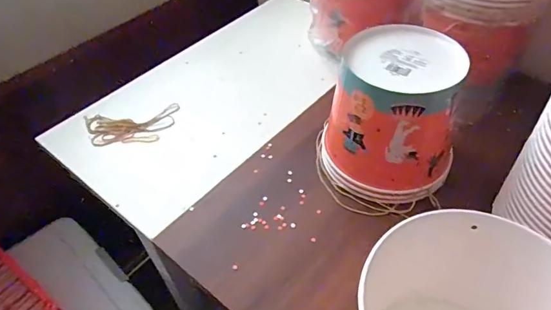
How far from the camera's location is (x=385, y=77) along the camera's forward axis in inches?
16.52

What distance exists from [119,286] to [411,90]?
0.78 meters

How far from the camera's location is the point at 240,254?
45.5 centimetres

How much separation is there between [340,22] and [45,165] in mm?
779

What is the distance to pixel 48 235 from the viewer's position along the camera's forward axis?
0.94 metres

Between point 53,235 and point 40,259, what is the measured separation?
0.06 m

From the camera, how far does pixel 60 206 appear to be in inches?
41.48

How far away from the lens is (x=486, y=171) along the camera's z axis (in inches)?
23.51

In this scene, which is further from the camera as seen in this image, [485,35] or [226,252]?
[485,35]

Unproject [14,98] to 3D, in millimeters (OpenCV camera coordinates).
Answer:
(-533, -114, 829)

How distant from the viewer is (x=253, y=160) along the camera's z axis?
55.8 cm

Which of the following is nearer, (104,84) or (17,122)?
(17,122)

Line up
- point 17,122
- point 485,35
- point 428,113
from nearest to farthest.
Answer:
1. point 428,113
2. point 485,35
3. point 17,122

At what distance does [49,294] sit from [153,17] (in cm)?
71.0

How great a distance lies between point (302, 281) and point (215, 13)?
91.6cm

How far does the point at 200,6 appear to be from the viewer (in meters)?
1.11

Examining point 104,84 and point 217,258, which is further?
point 104,84

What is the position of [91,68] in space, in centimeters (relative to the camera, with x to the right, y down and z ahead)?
(-44.0, -20.7, 97.2)

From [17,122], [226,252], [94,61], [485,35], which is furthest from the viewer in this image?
[94,61]

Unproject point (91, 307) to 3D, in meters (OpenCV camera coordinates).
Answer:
(-0.404, 0.337, 0.883)

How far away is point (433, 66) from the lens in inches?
17.05

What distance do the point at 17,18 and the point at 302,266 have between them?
2.642 ft

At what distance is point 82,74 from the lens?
955 millimetres
